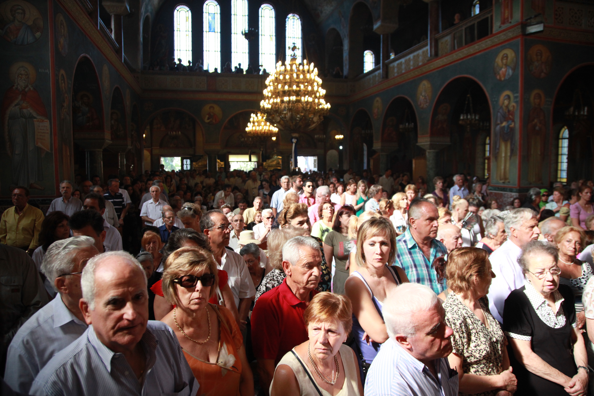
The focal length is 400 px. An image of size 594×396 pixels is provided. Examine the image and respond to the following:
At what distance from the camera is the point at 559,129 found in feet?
51.1

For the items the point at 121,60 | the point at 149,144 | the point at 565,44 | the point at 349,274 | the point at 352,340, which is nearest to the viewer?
the point at 352,340

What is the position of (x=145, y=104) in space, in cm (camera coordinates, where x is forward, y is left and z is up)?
(1908, 722, 445)

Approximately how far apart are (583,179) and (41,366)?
15884mm

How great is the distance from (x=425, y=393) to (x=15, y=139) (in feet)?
25.4

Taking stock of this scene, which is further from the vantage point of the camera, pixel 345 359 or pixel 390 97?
pixel 390 97

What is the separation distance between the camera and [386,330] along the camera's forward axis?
2199 mm

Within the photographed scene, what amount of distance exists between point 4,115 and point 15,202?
9.13ft

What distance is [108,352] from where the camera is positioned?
152cm

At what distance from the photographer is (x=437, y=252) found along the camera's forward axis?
3.50 metres

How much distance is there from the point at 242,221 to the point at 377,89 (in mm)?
13929

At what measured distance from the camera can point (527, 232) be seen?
3463mm

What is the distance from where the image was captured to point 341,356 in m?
2.15

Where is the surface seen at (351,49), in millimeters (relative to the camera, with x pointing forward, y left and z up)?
(19969, -2743, 7402)

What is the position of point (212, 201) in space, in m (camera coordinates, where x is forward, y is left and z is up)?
(10.55, 2.24, -0.10)

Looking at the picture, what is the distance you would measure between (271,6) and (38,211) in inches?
850

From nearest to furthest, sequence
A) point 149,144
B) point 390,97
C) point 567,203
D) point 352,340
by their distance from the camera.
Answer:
1. point 352,340
2. point 567,203
3. point 390,97
4. point 149,144

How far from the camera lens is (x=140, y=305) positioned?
1574 millimetres

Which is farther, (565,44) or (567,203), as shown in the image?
(565,44)

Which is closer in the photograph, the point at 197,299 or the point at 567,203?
the point at 197,299

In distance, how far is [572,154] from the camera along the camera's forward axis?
15016 mm

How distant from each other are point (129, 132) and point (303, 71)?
304 inches

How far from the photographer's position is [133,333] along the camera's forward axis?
1.55 m
